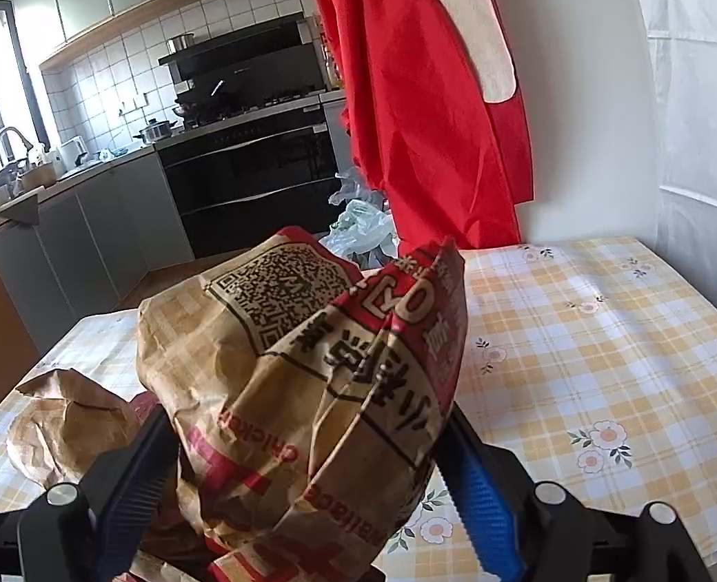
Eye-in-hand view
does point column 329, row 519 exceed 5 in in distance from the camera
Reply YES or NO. NO
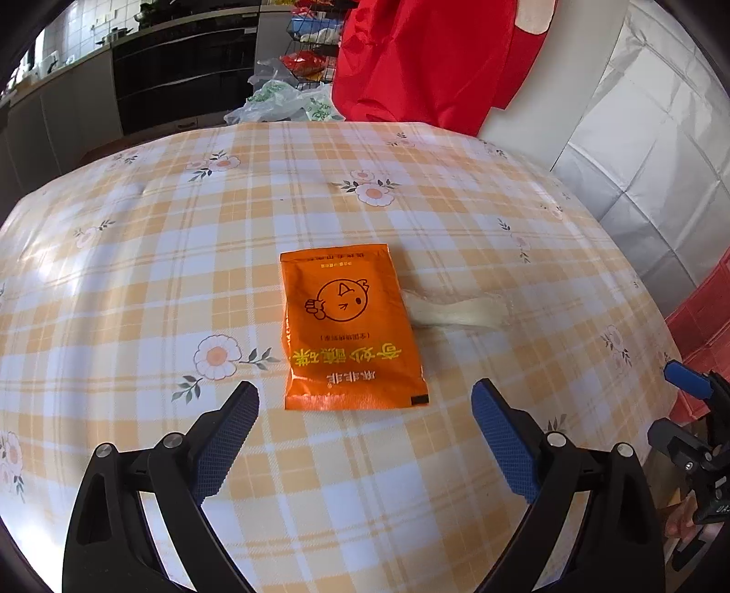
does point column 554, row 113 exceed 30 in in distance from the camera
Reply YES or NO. NO
